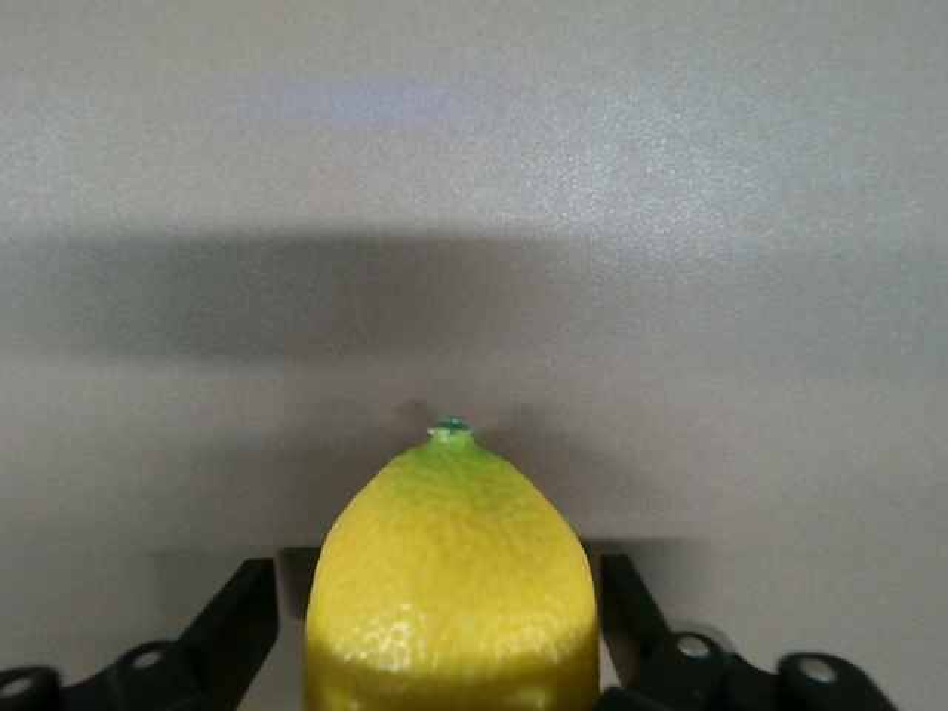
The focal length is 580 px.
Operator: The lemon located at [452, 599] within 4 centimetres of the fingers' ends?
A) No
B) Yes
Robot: A
